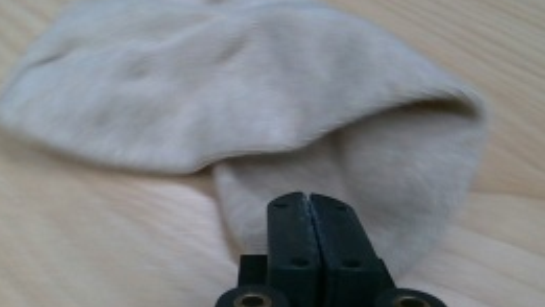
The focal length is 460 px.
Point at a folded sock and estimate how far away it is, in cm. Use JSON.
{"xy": [245, 82], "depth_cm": 11.3}
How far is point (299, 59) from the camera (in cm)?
12.0
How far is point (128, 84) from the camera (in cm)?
11.0
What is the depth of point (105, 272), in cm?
10.9
